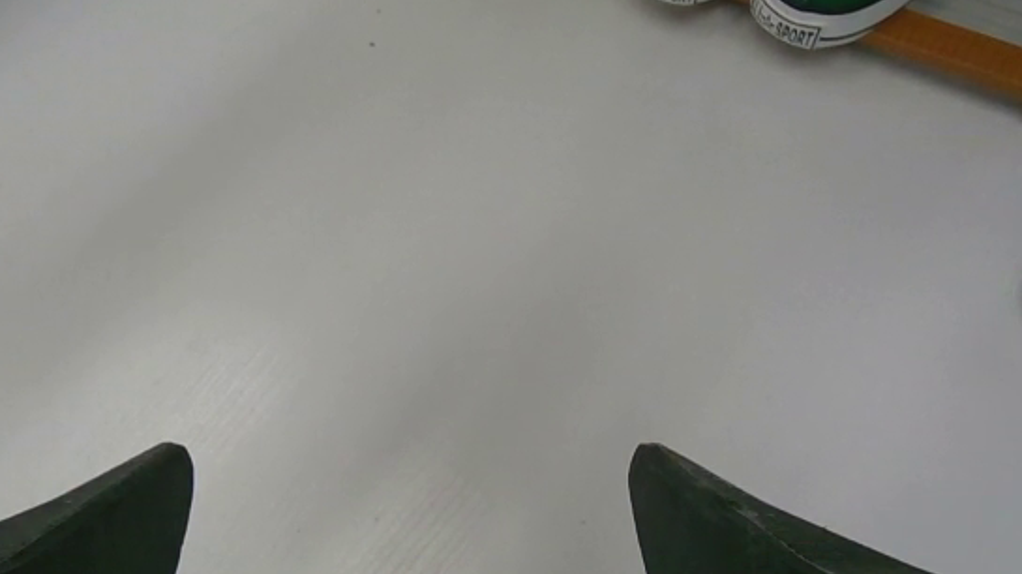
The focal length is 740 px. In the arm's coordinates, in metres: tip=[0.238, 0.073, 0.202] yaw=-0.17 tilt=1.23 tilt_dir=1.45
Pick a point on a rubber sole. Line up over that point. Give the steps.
Rubber sole: at (809, 30)
Spot straight below the gripper: (479, 559)
Gap right in the image ~ 0.164 m
Gap up in the image ~ 0.231 m
Image right, in the arm's axes = (cos(yaw), sin(yaw)) = (cos(-0.17), sin(-0.17)) = (0.986, -0.169)
Image up, in the arm's axes = (-sin(yaw), cos(yaw)) = (0.169, 0.986)
Move = gap right * image right + gap up * image up = 0.164 * (0.986, -0.169) + 0.231 * (0.169, 0.986) = (0.201, 0.200) m
New position = tip + move = (0.238, 0.073) + (0.201, 0.200) = (0.439, 0.273) m
Length of the move = sqrt(0.201**2 + 0.200**2) = 0.284 m
Already lined up (within 0.02 m)? 0.284 >= 0.02, so no
